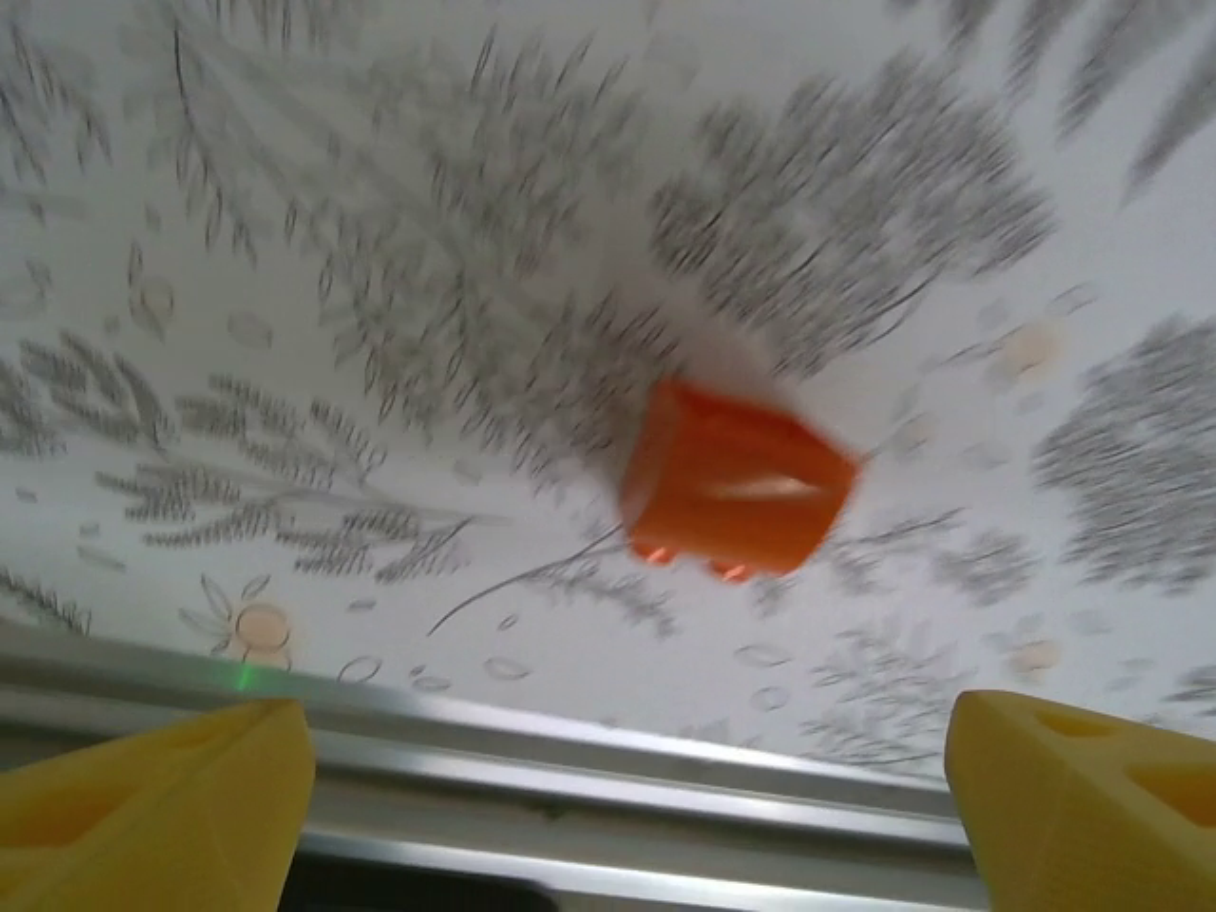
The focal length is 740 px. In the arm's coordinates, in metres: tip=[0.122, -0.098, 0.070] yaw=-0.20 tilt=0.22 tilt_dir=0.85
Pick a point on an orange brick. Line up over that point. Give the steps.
Orange brick: at (736, 504)
Spot straight below the gripper: (593, 548)
Error right in the picture ~ 0.023 m
Error up in the picture ~ 0.016 m
Picture right, in the arm's axes = (cos(yaw), sin(yaw)) = (cos(-0.20), sin(-0.20)) = (0.980, -0.199)
Picture up, in the arm's axes = (-sin(yaw), cos(yaw)) = (0.199, 0.980)
Move = error right * picture right + error up * picture up = 0.023 * (0.980, -0.199) + 0.016 * (0.199, 0.980) = (0.026, 0.011) m
New position = tip + move = (0.122, -0.098) + (0.026, 0.011) = (0.148, -0.087) m
Length of the move = sqrt(0.026**2 + 0.011**2) = 0.028 m
Lined up before the move (within 0.02 m)? 0.028 >= 0.02, so no
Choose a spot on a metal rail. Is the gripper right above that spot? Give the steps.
Metal rail: at (475, 749)
Spot straight below the gripper: (593, 548)
Error right in the picture ~ -0.028 m
Error up in the picture ~ -0.049 m
Picture right, in the arm's axes = (cos(yaw), sin(yaw)) = (cos(-0.20), sin(-0.20)) = (0.980, -0.199)
Picture up, in the arm's axes = (-sin(yaw), cos(yaw)) = (0.199, 0.980)
Move = error right * picture right + error up * picture up = -0.028 * (0.980, -0.199) + (-0.049) * (0.199, 0.980) = (-0.037, -0.042) m
New position = tip + move = (0.122, -0.098) + (-0.037, -0.042) = (0.085, -0.140) m
Length of the move = sqrt((-0.037)**2 + (-0.042)**2) = 0.056 m
Lined up (within 0.02 m)? 0.056 >= 0.02, so no
